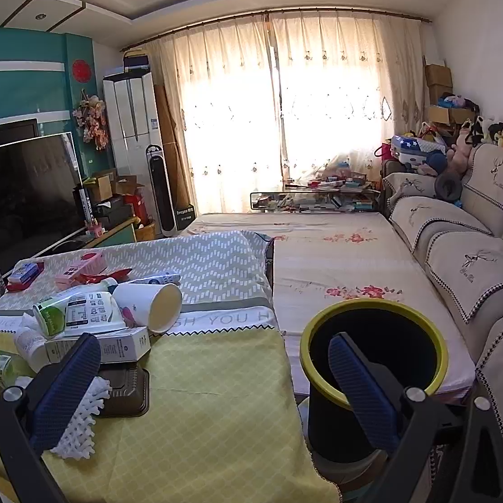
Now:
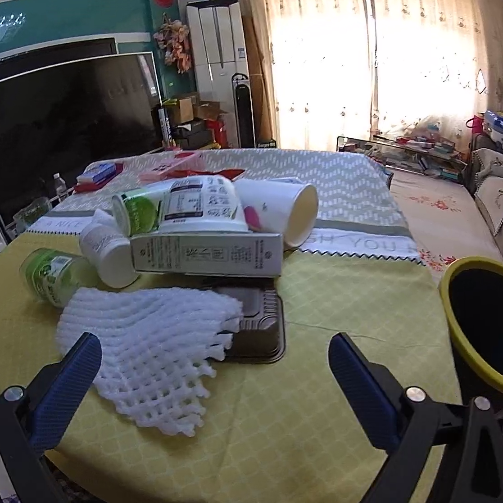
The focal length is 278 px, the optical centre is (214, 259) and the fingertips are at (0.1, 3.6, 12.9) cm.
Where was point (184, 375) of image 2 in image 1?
[78, 423]
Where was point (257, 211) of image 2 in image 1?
[130, 310]
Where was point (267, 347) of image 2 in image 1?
[134, 407]
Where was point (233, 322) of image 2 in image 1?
[104, 393]
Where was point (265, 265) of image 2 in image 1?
[125, 354]
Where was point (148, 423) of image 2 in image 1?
[67, 455]
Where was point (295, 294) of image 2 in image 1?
[158, 369]
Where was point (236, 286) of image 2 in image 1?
[110, 369]
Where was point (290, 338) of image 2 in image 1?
[153, 399]
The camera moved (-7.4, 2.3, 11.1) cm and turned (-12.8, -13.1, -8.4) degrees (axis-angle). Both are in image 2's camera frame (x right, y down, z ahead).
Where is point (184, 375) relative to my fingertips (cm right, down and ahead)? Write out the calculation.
Match in image 1: (78, 423)
Lens distortion: too large to triangulate
Depth ≈ 14.6 cm
Right of the camera ≈ -1.7 cm
Down from the camera ≈ 6.5 cm
From the fingertips = (right, down, depth) - fingertips = (-1.7, 6.5, 14.6) - (0.1, 3.6, 12.9) = (-1.8, 2.9, 1.7) cm
Between the fingers? no
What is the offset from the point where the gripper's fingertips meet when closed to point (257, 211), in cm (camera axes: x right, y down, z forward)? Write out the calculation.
Match in image 1: (130, 310)
Lens distortion: too large to triangulate
Depth ≈ 27.0 cm
Right of the camera = (x - centre x) * depth / focal length = (257 - 214) * 27.0 / 278 = 4.2 cm
Down from the camera = (y - centre y) * depth / focal length = (211 - 259) * 27.0 / 278 = -4.7 cm
From the fingertips = (right, down, depth) - fingertips = (4.2, -4.7, 27.0) - (0.1, 3.6, 12.9) = (4.1, -8.3, 14.1) cm
Between the fingers? no
